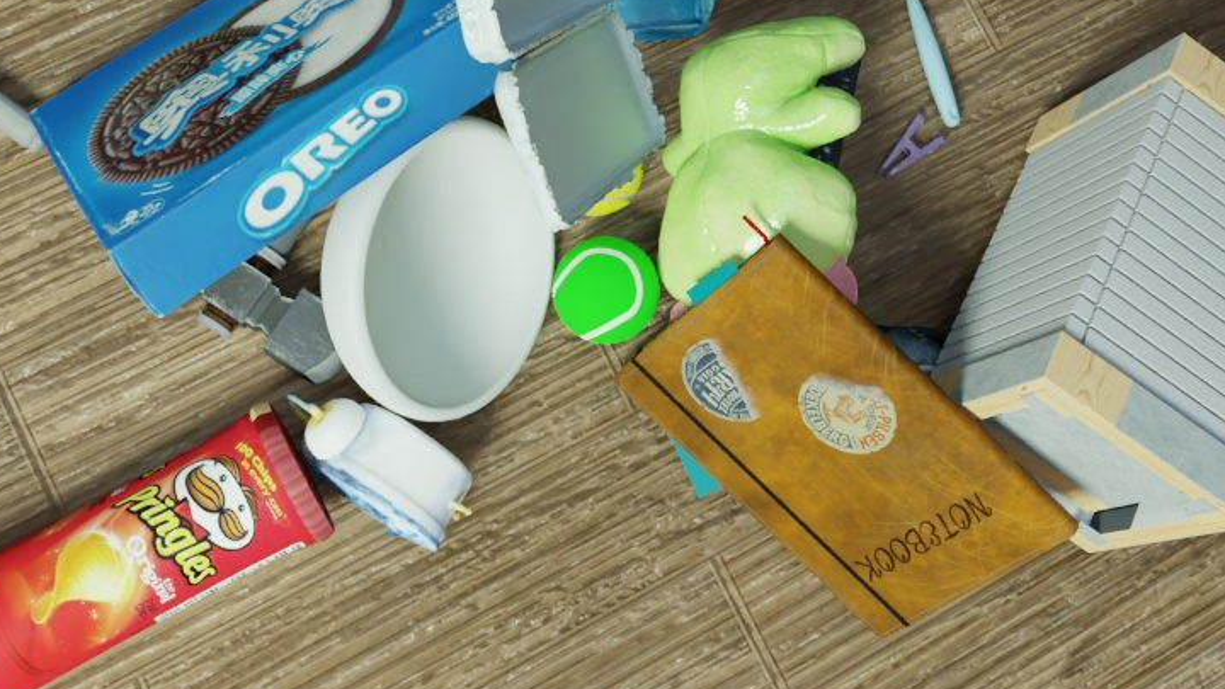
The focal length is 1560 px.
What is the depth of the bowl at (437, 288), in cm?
91.4
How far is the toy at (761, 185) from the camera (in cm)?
94.2
